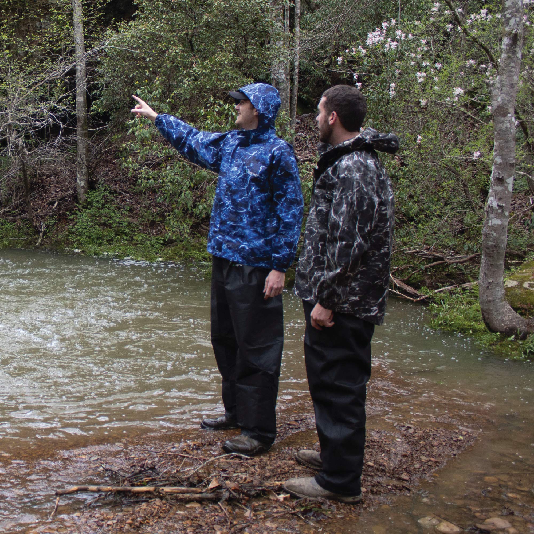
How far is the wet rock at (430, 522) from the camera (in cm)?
254.7
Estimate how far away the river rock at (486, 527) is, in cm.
252.0
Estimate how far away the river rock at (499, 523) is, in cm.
256.4
